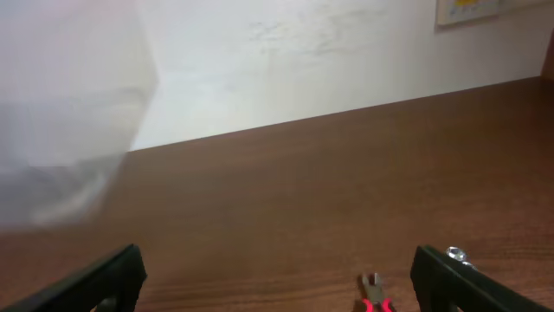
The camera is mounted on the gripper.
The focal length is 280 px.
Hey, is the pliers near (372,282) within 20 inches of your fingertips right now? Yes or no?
yes
